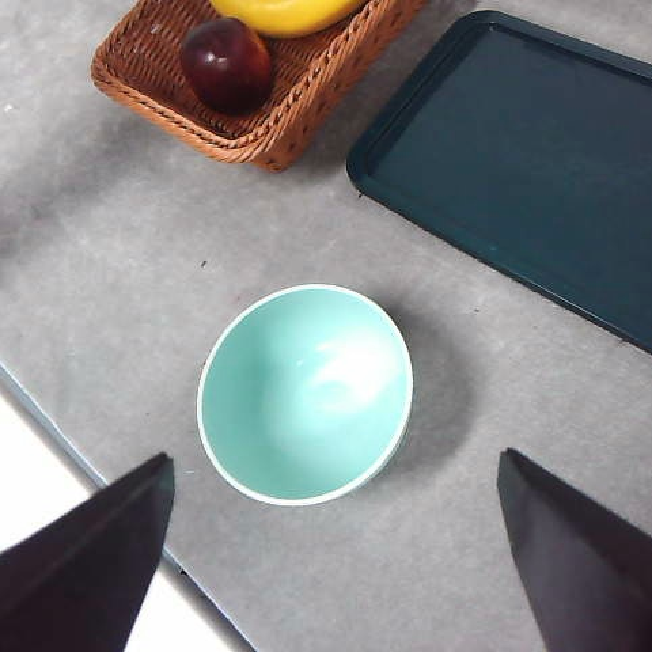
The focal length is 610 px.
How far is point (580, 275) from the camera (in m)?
0.353
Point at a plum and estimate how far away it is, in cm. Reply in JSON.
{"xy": [226, 64], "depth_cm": 42.9}
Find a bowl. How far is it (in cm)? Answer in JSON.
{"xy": [304, 394], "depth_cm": 37.6}
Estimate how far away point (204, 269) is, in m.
0.441
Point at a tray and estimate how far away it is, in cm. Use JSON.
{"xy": [569, 175], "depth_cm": 37.8}
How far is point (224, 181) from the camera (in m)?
0.466
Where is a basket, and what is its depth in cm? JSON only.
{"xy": [277, 116], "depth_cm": 39.0}
